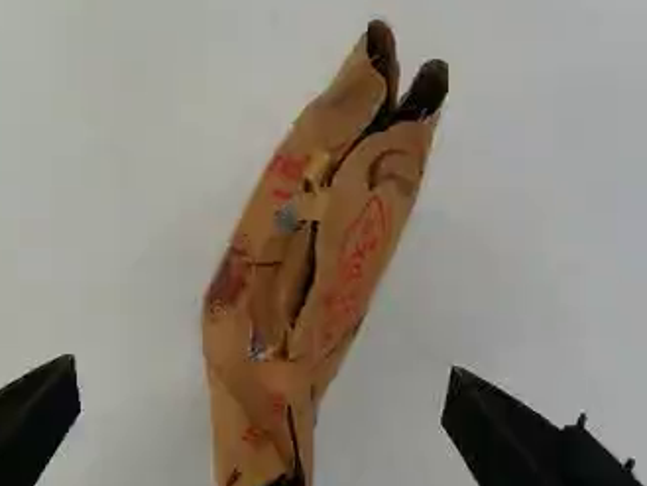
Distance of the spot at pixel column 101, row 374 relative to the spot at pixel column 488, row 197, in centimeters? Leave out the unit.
59.3
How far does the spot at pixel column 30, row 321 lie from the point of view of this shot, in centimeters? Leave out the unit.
60.1
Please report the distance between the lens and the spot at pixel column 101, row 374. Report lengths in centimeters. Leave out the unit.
61.8
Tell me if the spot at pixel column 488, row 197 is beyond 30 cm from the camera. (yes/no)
Yes.
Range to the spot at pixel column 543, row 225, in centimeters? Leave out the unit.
69.4
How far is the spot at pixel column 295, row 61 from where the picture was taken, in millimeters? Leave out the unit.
639
